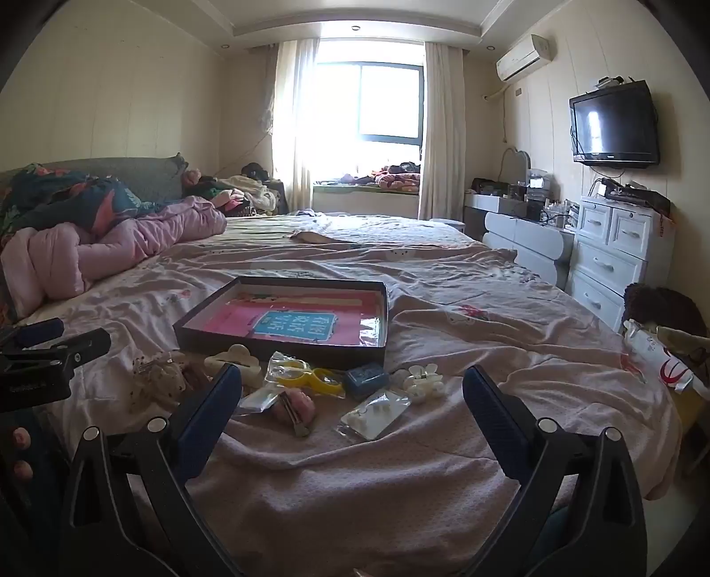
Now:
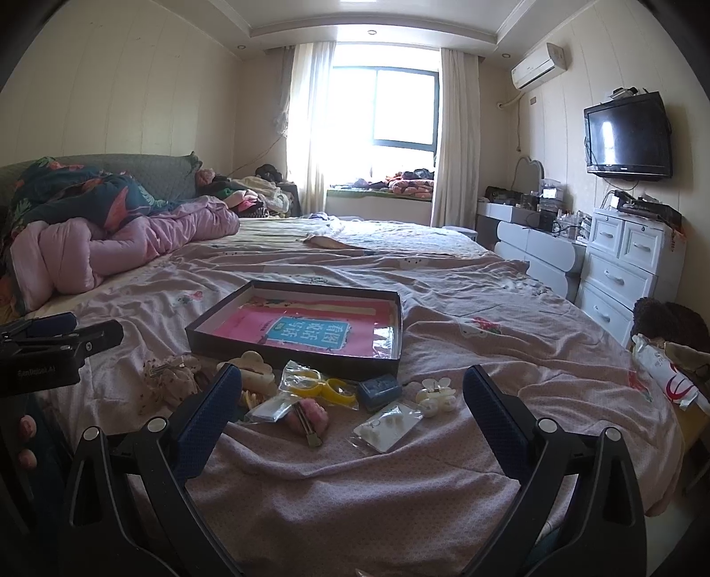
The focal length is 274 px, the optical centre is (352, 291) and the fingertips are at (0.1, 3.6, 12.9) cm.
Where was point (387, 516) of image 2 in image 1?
[376, 505]
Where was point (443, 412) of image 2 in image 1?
[431, 399]
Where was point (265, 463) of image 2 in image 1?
[252, 453]
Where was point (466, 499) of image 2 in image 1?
[457, 486]
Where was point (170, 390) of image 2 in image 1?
[158, 386]
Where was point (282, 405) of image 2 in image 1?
[268, 395]
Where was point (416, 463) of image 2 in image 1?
[404, 450]
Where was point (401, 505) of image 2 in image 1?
[390, 492]
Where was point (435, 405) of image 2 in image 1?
[423, 391]
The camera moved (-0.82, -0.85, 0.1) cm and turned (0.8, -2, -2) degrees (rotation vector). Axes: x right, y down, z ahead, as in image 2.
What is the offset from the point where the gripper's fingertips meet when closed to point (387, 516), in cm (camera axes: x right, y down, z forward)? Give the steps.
Same point in image 1: (376, 505)
Lens distortion: too large to triangulate
Depth by eye ≈ 14.6 cm
Right of the camera ≈ 2.5 cm
Down from the camera ≈ 16.3 cm
From the fingertips = (right, down, depth) − fingertips = (2.5, 16.3, 14.6) − (0.1, 3.6, 12.9) = (2.4, 12.7, 1.7) cm
Between the fingers? no
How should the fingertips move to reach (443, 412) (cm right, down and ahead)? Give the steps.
Same point in image 1: (431, 399)
Lens distortion: too large to triangulate
Depth by eye ≈ 26.0 cm
Right of the camera ≈ 9.8 cm
Down from the camera ≈ 13.0 cm
From the fingertips = (right, down, depth) − fingertips = (9.8, 13.0, 26.0) − (0.1, 3.6, 12.9) = (9.7, 9.4, 13.1) cm
Between the fingers? no
